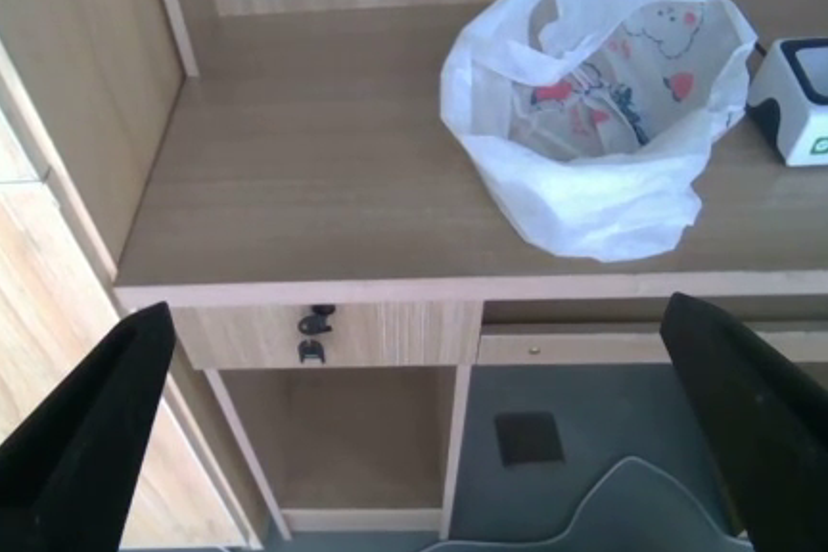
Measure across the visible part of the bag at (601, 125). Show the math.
Actual size ≈ 23.9 cm
Edges: (447, 125), (733, 125)
Size in the image = 733 − 447 = 286 px
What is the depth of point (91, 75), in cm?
50.2
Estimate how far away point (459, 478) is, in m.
1.139
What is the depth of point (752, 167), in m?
0.590
